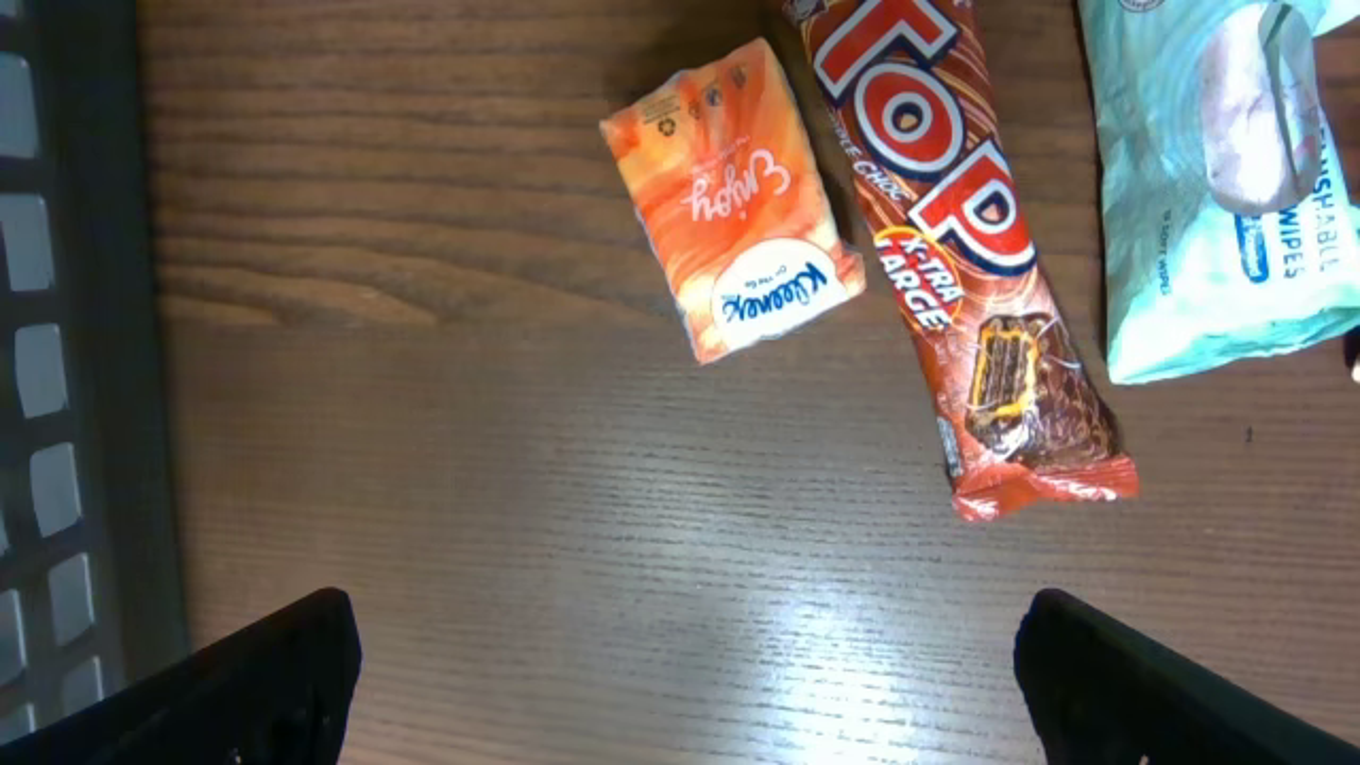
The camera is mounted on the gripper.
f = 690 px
### quick one: does the pale green packet seen at [1235, 285] move right or left to get to the orange packet seen at [710, 149]?
left

### Is the orange packet seen at [710, 149] too wide relative to a 120 mm gripper opening? Return a boolean.
false

### To put the orange packet seen at [710, 149] at the pale green packet seen at [1235, 285], which way in the frame must it move? Answer with up or down.
down

